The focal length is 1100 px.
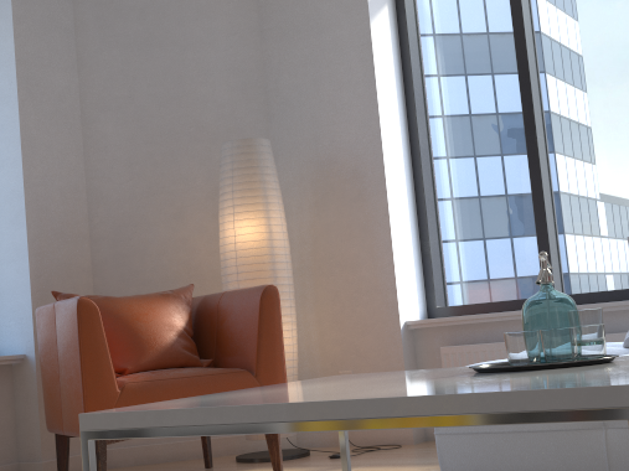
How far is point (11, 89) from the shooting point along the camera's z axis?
5239 millimetres

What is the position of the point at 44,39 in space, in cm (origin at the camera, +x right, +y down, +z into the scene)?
(-135, -98, 544)

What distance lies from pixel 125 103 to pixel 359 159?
1.25 metres

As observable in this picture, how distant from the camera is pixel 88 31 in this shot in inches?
223

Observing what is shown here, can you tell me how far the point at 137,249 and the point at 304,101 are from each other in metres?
1.17

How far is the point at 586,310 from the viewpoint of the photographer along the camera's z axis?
2.47 m

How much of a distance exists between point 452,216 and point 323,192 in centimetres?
71

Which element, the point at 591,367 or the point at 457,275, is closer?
the point at 591,367

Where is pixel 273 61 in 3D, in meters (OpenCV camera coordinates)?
(-0.22, -0.93, 5.88)

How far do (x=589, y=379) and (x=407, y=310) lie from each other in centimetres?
370

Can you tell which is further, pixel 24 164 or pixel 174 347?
pixel 24 164

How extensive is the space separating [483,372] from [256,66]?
145 inches

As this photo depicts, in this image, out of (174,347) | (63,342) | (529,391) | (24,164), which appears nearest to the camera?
(529,391)

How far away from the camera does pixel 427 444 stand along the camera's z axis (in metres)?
5.35

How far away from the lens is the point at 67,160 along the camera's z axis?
5.48m

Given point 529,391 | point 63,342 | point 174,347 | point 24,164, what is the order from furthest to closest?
point 24,164 > point 174,347 > point 63,342 > point 529,391

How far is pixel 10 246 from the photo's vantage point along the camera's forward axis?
5.21 m

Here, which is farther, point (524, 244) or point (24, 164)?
point (524, 244)

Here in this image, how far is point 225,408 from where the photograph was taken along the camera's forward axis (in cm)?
200

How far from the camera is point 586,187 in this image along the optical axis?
5507mm

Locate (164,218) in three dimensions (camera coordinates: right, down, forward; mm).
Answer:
(-778, -87, 5665)

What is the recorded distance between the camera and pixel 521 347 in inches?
94.3

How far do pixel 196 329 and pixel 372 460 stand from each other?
3.22 ft
